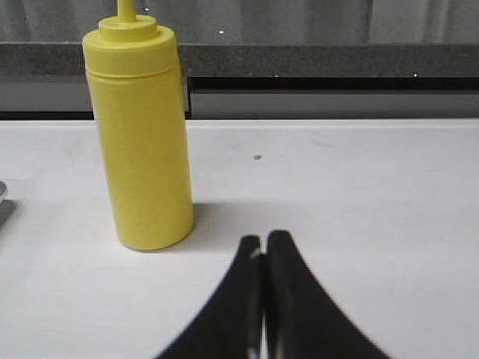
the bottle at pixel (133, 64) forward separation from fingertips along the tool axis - 20.7 cm.
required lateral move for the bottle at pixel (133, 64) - Left.
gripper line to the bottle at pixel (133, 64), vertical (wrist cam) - 0.5 cm up.
